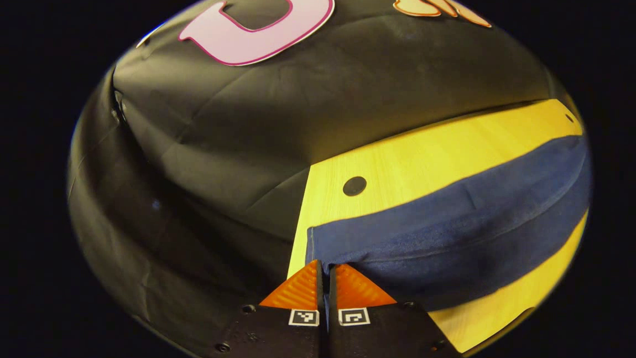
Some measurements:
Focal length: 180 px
The spot at pixel x=288, y=306 lies at roughly 7.1 cm from the camera.
The camera sees the spot at pixel x=375, y=300 at a depth of 7.2 cm.
Measured from the camera, the spot at pixel x=379, y=300 is 7.3 cm away.
The estimated depth of the spot at pixel x=379, y=300 from the camera is 7.2 cm.
